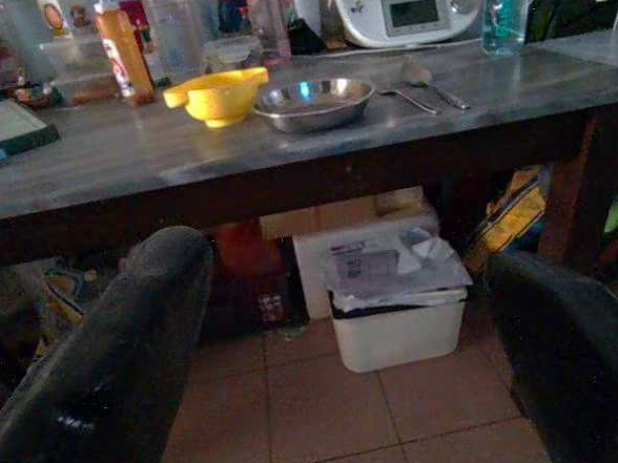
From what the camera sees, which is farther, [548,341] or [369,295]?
[369,295]

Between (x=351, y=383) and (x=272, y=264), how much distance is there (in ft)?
1.180

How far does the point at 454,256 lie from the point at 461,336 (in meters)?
0.269

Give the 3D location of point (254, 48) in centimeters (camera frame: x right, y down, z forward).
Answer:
(-10.0, -33.8, 79.0)

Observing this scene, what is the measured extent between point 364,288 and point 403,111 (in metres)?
0.494

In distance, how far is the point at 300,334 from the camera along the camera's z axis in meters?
1.194

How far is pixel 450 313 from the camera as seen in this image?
3.099 feet

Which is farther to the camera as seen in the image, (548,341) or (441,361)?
(441,361)

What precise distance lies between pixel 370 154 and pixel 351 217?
574 millimetres

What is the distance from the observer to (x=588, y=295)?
0.231 ft

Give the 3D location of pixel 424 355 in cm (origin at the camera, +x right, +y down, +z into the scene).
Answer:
(28.2, 30.4, 103.7)

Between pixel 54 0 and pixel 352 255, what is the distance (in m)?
0.810

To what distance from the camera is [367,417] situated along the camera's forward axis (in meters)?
0.953

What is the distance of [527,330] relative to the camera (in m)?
0.082

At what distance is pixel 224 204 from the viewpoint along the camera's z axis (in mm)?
511

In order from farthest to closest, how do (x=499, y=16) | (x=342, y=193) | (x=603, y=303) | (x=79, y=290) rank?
(x=79, y=290) → (x=499, y=16) → (x=342, y=193) → (x=603, y=303)

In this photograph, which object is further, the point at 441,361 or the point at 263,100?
the point at 441,361

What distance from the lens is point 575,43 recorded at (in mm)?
704

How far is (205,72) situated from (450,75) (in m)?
0.468

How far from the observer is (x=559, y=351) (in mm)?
70

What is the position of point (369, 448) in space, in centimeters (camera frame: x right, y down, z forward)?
(12.7, 45.9, 89.4)

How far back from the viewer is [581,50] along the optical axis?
0.653 m

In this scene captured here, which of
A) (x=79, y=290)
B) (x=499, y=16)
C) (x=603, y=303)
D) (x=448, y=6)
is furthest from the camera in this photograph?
(x=79, y=290)
